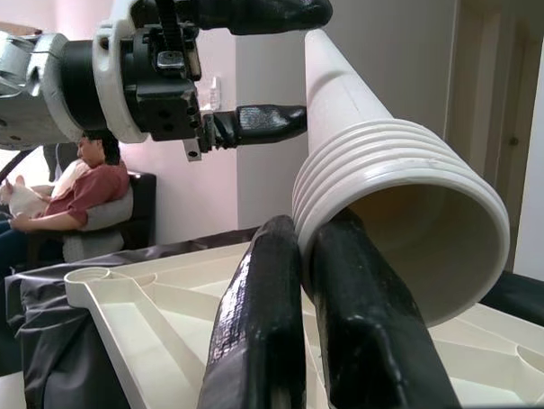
Q1. How far away does the point at [307, 228] sit from the point where this was shot? I need it in mm. A rough figure will do.
A1. 81 millimeters

Q2. How far is the point at [362, 240] from the point at [307, 228]? I need it in mm. A rough figure will do.
A2. 14 millimeters

Q3. How far into the scene is the point at [348, 152], counting from the camera? I need it in mm. A rough figure will do.
A3. 90 millimeters

Q4. Quick one: depth of the point at [368, 156]? I need it in mm. A rough figure will do.
A4. 85 millimeters

